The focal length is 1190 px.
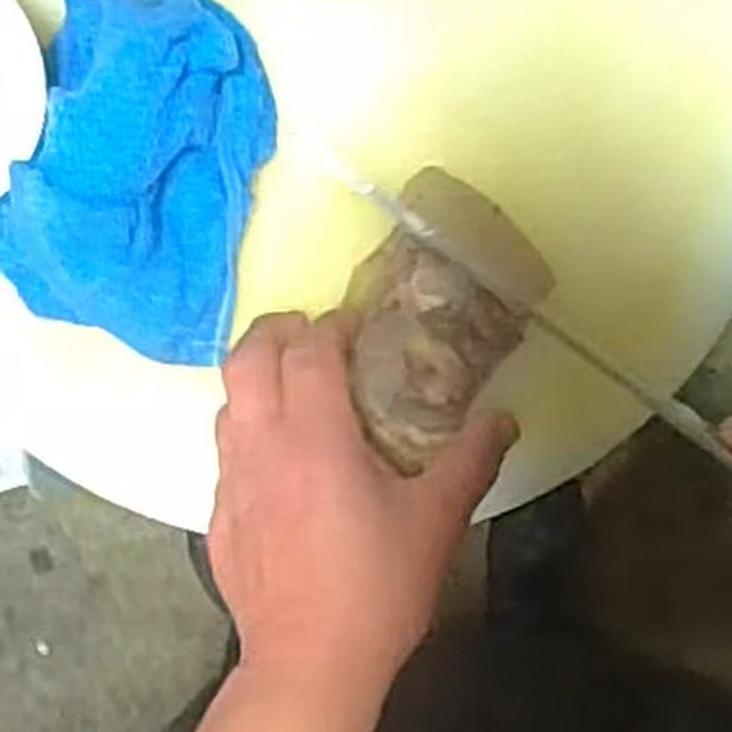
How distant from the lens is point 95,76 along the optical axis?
18.24 inches

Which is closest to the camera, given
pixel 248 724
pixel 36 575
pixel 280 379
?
pixel 248 724

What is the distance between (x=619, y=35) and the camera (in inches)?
20.24

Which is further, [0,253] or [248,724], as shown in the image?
[0,253]

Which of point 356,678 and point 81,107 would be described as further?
point 81,107

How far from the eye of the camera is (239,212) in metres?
0.514

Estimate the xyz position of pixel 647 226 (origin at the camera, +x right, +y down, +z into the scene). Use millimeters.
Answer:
(125, -61, 519)

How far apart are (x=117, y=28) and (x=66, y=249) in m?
0.088

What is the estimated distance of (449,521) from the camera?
44.4 centimetres

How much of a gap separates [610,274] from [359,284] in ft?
0.362

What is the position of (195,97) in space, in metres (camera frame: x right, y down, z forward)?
(-0.069, -0.109, 0.490)

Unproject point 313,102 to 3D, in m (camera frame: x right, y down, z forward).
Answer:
(-0.022, -0.115, 0.525)

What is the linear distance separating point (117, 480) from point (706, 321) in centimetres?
28.3

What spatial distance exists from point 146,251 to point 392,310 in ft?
0.339

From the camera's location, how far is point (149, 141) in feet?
1.558

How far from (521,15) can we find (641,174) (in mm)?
87

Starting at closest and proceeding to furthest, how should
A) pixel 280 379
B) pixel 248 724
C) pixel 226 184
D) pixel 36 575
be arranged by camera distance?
1. pixel 248 724
2. pixel 280 379
3. pixel 226 184
4. pixel 36 575

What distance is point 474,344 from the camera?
1.663 feet

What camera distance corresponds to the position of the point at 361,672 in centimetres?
41.4

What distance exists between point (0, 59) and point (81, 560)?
0.948 meters

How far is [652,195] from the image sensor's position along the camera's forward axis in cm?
51.8

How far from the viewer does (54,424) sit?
56.9 cm

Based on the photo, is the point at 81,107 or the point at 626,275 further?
the point at 626,275
